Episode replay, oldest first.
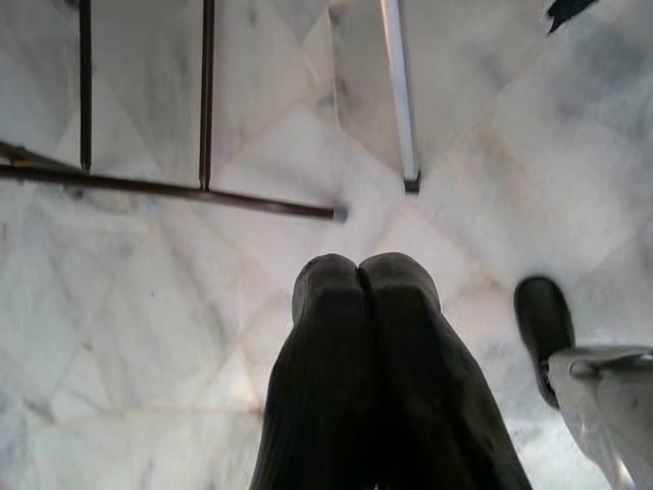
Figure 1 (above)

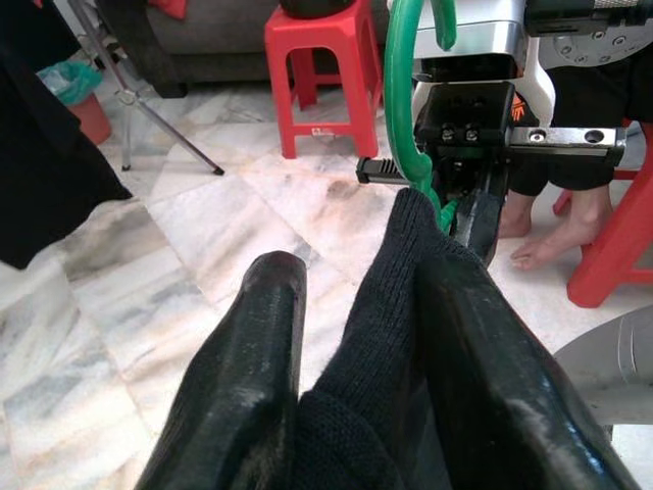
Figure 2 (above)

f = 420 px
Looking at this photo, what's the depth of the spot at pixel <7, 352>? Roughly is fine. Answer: The picture puts the spot at pixel <7, 352> at a depth of 109cm.
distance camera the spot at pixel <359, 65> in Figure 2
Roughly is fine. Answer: The z-distance from the camera to the spot at pixel <359, 65> in Figure 2 is 117cm.
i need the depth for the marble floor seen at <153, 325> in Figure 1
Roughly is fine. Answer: From the lens, the marble floor seen at <153, 325> in Figure 1 is about 85cm away.
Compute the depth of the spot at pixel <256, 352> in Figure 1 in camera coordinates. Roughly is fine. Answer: The range from the camera to the spot at pixel <256, 352> in Figure 1 is 76cm.
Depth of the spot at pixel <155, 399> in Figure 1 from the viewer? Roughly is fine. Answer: The distance from the camera to the spot at pixel <155, 399> in Figure 1 is 86cm.
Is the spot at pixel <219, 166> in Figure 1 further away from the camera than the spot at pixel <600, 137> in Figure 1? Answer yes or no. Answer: Yes
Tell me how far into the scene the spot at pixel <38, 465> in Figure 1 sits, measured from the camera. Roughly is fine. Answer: The distance between the lens and the spot at pixel <38, 465> in Figure 1 is 103cm.
